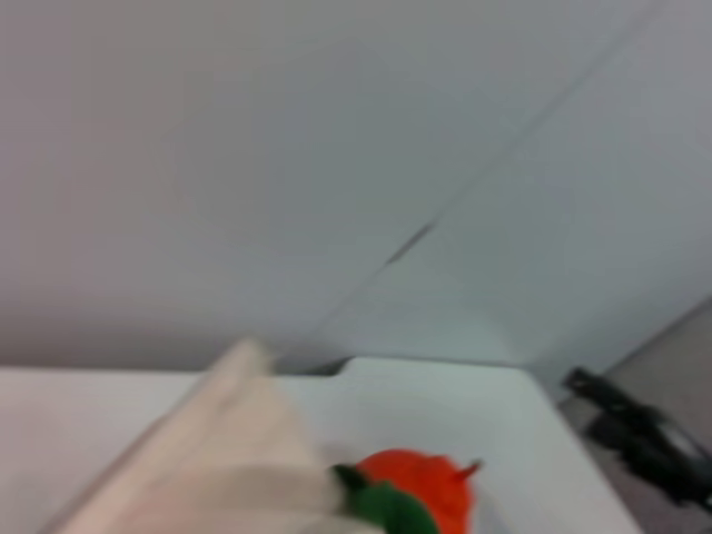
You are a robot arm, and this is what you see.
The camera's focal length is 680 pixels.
[request] I'm trying to tell which is farther from the camera, pixel column 115, row 41 or pixel column 65, row 217.
[reply] Pixel column 65, row 217
[request] I'm trying to tell which is farther from the camera, pixel column 532, row 238 or pixel column 39, row 41.
[reply] Pixel column 532, row 238
[request] I'm trying to tell which is farther from the camera, pixel column 452, row 332 or pixel column 487, row 171.
[reply] Pixel column 452, row 332
[request] pixel column 305, row 239 further than 20 cm from cam
Yes or no?
[reply] Yes
